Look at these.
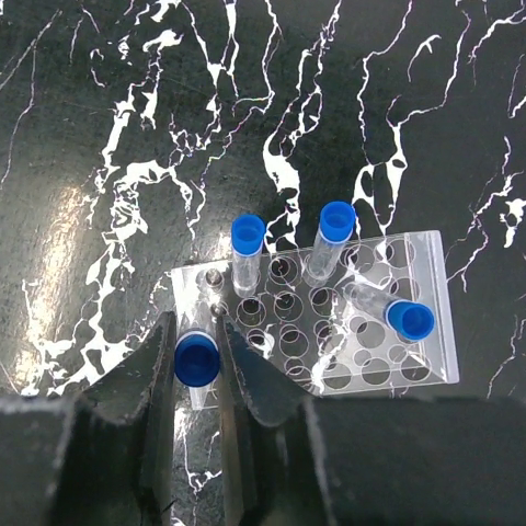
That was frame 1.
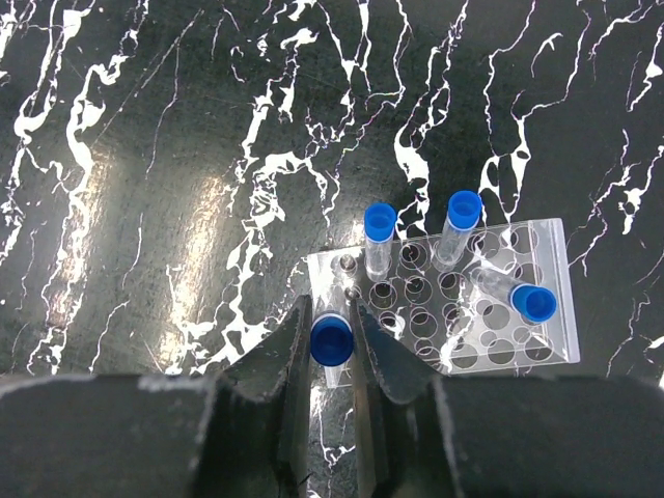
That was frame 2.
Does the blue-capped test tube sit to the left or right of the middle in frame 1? Right
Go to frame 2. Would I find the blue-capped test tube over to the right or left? Right
